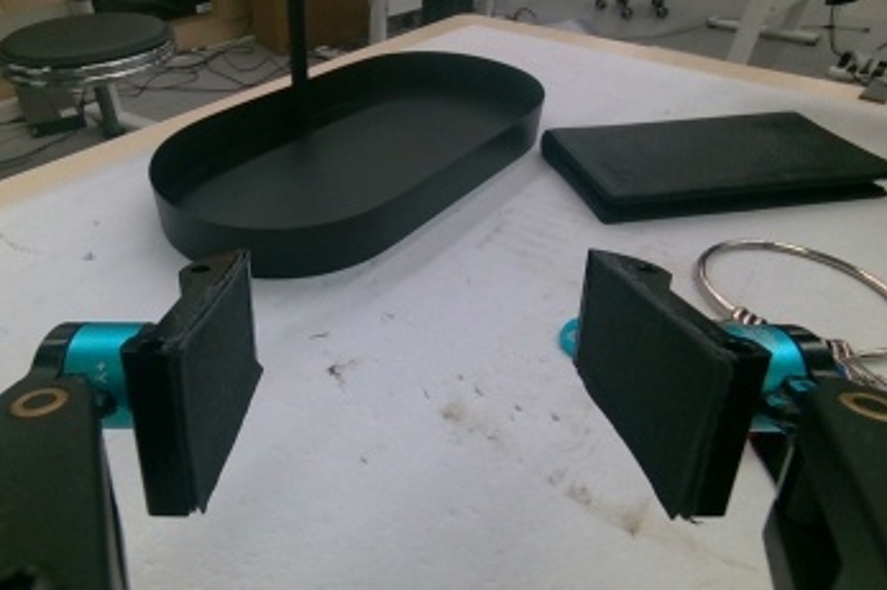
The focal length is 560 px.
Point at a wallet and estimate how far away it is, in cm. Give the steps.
Pixel: (724, 164)
Endpoints: (565, 176), (871, 153)
Span in the image = √((871 - 565)² + (176 - 153)²) = 307 px
Actual span ≈ 19.0 cm
Distance from the camera = focal length · actual span / span in the image = 560 · 19.0 / 307 = 34.7 cm
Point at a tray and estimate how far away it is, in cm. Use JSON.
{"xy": [338, 169], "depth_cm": 36.5}
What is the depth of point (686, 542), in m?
0.173
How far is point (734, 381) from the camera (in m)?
0.070
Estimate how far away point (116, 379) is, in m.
0.080
